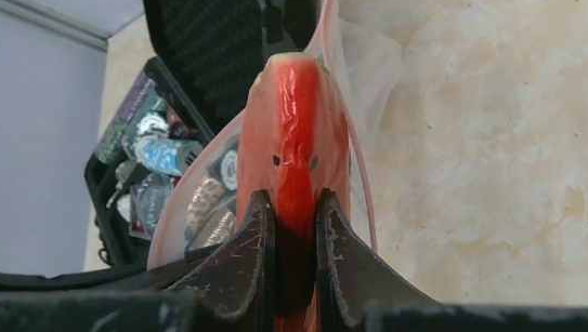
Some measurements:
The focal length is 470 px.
Is the spot at pixel (231,91) out past 20cm from the camera? Reply YES or NO.
=> YES
Need to know the nearer one: the spot at pixel (534,291) or the spot at pixel (337,253).
=> The spot at pixel (337,253)
What is the distance between the camera and the spot at pixel (188,281)? Round it.
=> 8cm
